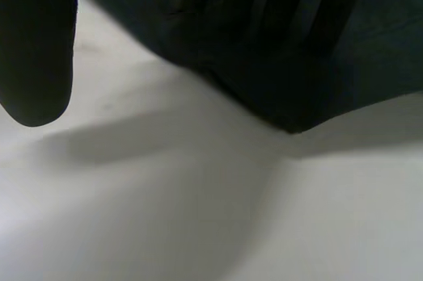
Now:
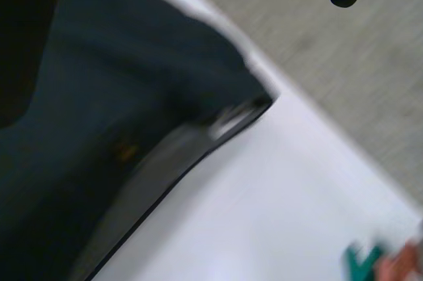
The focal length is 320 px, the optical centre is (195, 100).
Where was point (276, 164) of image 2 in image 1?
out of view
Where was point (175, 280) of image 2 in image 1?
out of view
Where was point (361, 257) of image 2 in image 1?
out of view
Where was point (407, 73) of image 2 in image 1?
out of view
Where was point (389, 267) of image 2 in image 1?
out of view
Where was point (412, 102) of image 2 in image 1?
out of view
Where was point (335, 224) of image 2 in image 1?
out of view
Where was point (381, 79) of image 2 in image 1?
out of view
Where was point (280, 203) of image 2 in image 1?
out of view
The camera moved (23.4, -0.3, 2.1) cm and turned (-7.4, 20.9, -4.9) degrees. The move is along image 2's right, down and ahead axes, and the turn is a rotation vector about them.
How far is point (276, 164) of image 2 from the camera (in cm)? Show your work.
Same point in image 1: out of view, so can't triangulate
Estimated depth ≈ 39.2 cm
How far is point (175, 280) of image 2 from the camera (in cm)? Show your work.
Same point in image 1: out of view, so can't triangulate
Estimated depth ≈ 22.9 cm
